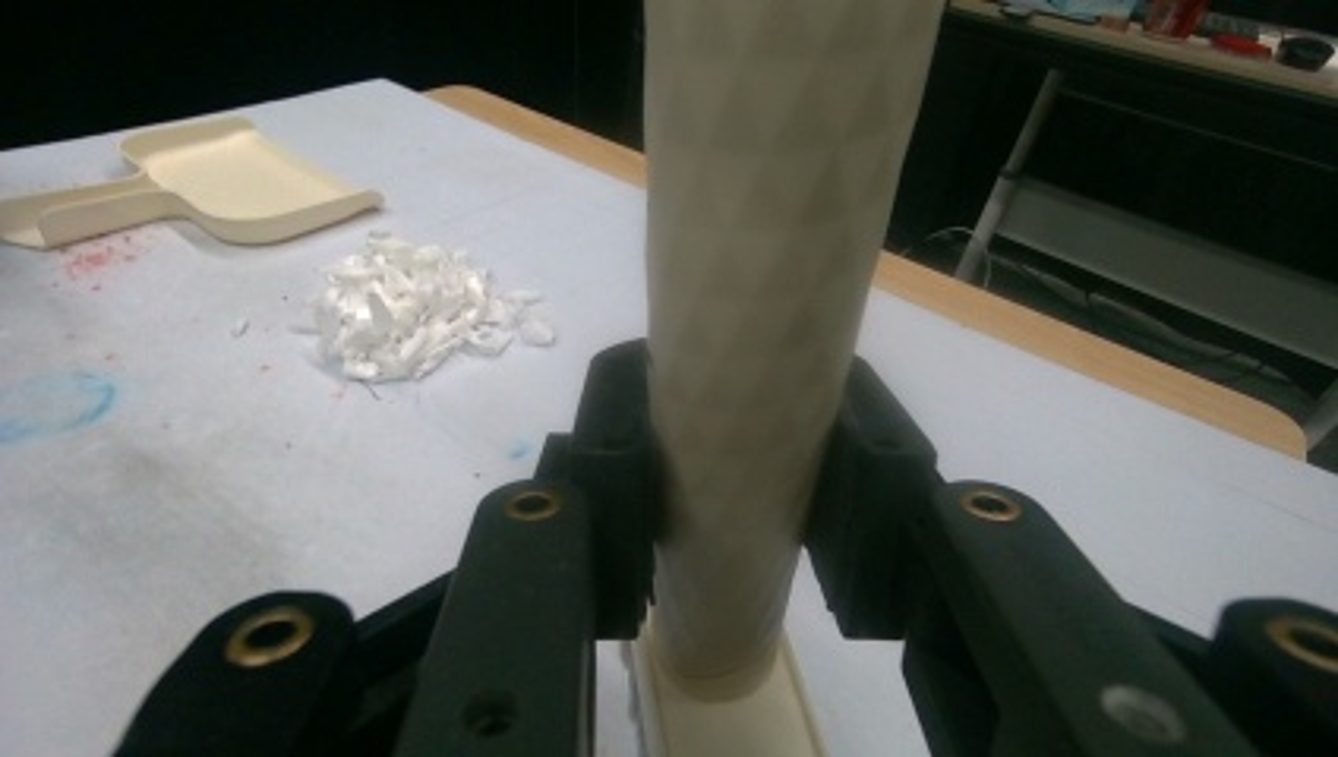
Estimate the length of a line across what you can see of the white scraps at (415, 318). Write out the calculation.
Physical size: about 10.1 cm
Edge pixels: (320, 294), (510, 342)
Apparent size = sqrt((510 - 320)^2 + (342 - 294)^2) = 196 px
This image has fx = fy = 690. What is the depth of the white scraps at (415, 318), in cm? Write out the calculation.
Depth = focal length * physical size / apparent size = 690 * 10.1 / 196 = 35.6 cm
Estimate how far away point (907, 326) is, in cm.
43.3
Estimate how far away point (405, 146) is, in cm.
55.8
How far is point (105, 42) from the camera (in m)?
0.90
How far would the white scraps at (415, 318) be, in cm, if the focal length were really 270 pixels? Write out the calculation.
Depth = focal length * physical size / apparent size = 270 * 10.1 / 196 = 13.9 cm
